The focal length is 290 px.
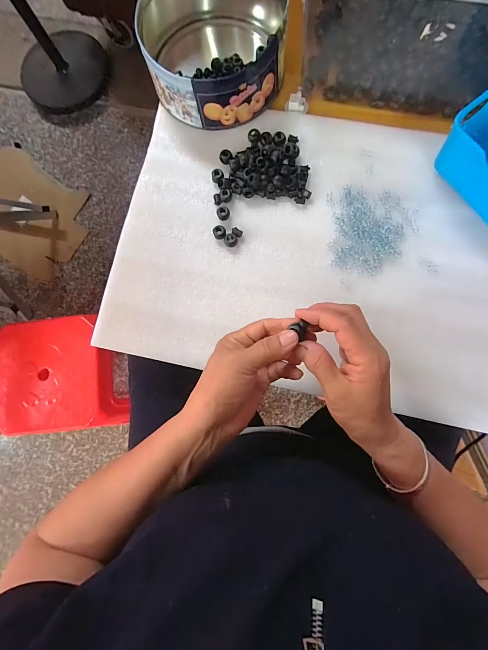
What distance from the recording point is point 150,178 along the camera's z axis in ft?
1.311

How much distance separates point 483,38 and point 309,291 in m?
0.401

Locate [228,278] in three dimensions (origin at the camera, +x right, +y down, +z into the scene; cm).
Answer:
(-2.1, -6.3, 38.9)

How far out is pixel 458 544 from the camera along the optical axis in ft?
0.855

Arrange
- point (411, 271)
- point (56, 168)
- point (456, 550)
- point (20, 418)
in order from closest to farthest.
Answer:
point (456, 550) < point (411, 271) < point (20, 418) < point (56, 168)

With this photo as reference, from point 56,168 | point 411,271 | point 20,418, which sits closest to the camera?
point 411,271

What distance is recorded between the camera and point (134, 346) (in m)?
0.373

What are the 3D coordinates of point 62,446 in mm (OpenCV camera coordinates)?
(-555, 372, 888)

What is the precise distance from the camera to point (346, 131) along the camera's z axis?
40.2 centimetres

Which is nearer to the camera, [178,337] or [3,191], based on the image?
[178,337]

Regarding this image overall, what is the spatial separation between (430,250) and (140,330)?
0.386 meters

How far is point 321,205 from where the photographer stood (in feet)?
1.272

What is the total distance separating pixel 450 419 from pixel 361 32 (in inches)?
20.57

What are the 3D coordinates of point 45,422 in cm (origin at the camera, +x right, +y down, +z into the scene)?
(-42.2, 20.8, 62.0)

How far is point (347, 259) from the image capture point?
0.375m

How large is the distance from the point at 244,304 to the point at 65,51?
121.5 cm

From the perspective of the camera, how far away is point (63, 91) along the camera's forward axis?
1.013 metres

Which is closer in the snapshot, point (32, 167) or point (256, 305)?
point (256, 305)

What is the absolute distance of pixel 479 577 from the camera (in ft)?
0.828

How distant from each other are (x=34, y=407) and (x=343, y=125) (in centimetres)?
77.7

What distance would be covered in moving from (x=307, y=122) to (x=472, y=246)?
276mm

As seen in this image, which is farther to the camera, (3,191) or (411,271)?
(3,191)

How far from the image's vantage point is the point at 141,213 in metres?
0.394
